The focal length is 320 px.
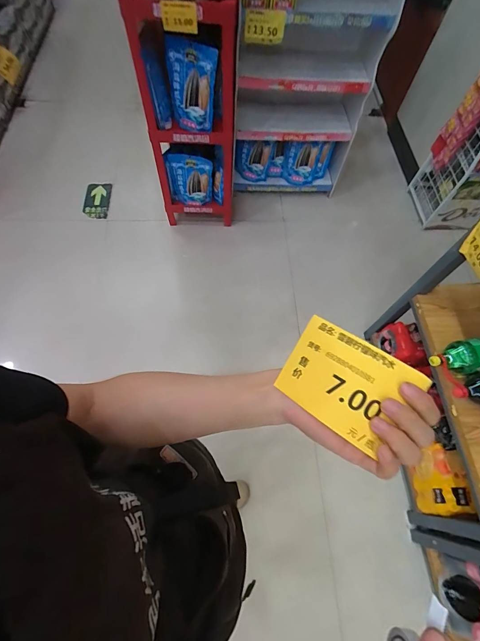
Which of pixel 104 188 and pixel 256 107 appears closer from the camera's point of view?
pixel 256 107

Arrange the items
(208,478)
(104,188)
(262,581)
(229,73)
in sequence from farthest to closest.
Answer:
1. (104,188)
2. (262,581)
3. (229,73)
4. (208,478)

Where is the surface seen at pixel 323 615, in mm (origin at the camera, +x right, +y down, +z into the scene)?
(295, 1035, 1120)

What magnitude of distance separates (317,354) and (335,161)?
6.112 feet

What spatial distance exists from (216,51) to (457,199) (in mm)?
1422

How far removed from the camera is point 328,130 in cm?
163.0

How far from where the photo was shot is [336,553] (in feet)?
4.197

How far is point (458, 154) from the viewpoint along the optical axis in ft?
5.270

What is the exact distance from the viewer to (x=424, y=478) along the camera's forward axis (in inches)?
45.04

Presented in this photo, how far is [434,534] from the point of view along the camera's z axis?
1139 millimetres

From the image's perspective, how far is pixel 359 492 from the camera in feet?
4.526

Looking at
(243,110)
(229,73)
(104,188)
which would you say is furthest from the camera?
(104,188)

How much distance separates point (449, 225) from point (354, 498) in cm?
158.0

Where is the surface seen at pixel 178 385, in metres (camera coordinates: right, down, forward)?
(-0.061, 0.066, 0.321)

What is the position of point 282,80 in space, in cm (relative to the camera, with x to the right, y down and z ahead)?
(18.8, -106.1, 141.6)

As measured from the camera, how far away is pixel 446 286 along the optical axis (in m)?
1.237

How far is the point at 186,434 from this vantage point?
30.9cm

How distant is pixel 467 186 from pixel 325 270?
0.902m

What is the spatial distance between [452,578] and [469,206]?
172.7 centimetres

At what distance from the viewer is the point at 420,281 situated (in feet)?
3.723

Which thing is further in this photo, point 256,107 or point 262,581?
point 256,107

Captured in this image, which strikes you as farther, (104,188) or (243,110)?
(104,188)

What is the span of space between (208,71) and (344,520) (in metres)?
1.811
